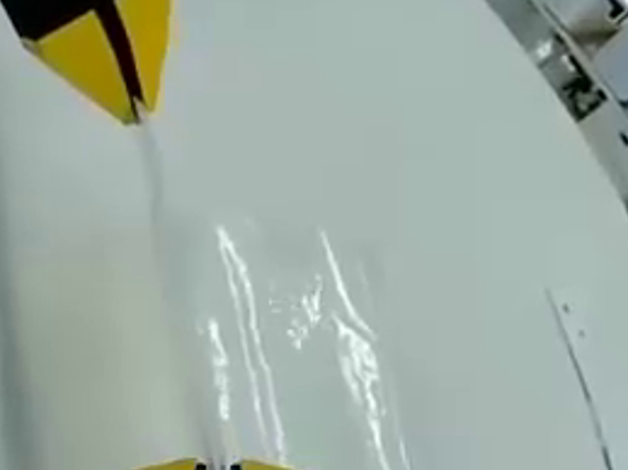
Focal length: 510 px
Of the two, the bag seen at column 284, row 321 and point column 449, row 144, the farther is point column 449, row 144.
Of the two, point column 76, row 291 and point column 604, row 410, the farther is point column 604, row 410.
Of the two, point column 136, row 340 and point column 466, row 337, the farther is point column 466, row 337.
